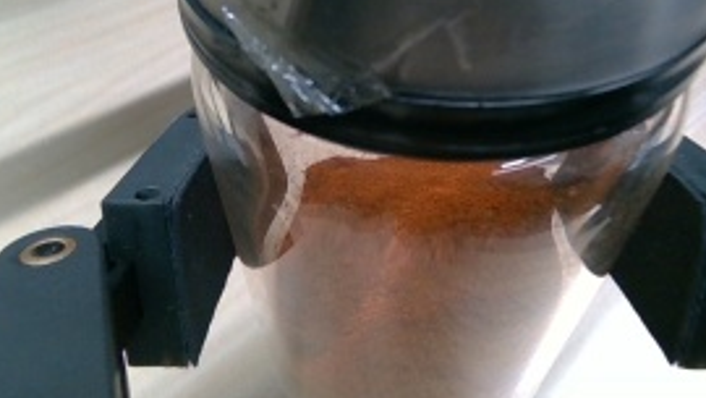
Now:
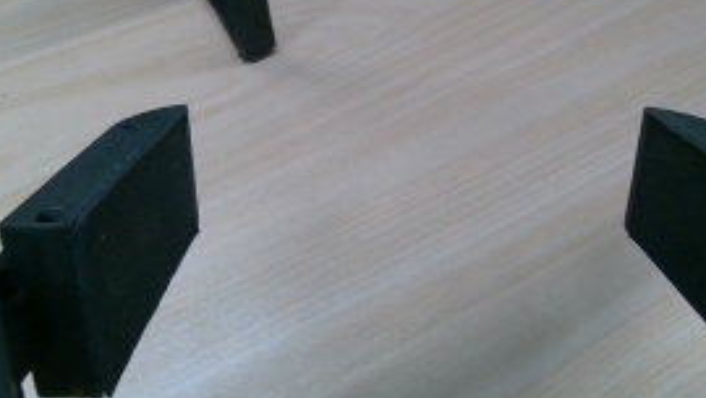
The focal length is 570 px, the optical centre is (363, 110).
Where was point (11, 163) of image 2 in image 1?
out of view
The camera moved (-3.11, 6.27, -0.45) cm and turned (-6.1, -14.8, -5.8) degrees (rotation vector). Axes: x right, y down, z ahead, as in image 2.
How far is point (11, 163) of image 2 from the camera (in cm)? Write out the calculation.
Match in image 1: out of view, so can't triangulate
Depth by eye ~ 14.3 cm
